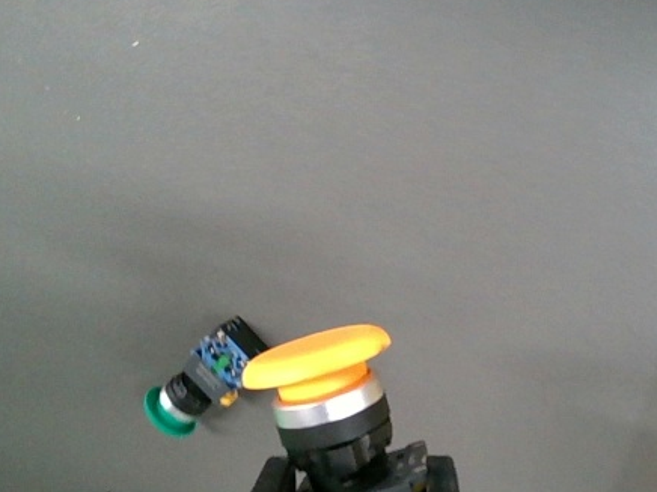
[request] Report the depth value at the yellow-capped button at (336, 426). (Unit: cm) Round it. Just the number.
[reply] 14
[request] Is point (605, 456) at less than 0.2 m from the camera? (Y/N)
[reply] N
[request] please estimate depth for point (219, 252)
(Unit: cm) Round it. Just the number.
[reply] 37
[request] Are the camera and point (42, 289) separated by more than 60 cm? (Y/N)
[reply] N
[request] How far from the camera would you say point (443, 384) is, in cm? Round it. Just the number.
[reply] 35
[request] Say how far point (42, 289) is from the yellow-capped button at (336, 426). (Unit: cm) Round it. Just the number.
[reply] 33
